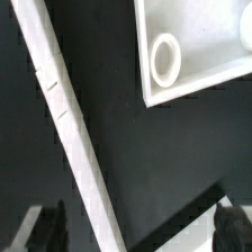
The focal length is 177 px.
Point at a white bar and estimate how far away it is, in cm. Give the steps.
Location: (68, 124)
Edge pixels: (57, 130), (83, 121)
Size in pixels = sqrt((83 - 57)^2 + (130 - 121)^2) = 28 px
True size: about 3.2 cm
Depth = focal length * true size / size in pixels = 177 * 3.2 / 28 = 20.2 cm
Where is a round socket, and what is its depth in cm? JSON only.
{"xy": [166, 58], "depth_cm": 21.5}
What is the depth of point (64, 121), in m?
0.20
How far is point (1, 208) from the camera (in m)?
0.24
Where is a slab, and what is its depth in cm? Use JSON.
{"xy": [202, 45], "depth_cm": 21.6}
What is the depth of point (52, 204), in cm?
24.5
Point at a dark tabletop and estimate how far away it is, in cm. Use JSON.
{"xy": [158, 169], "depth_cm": 24.4}
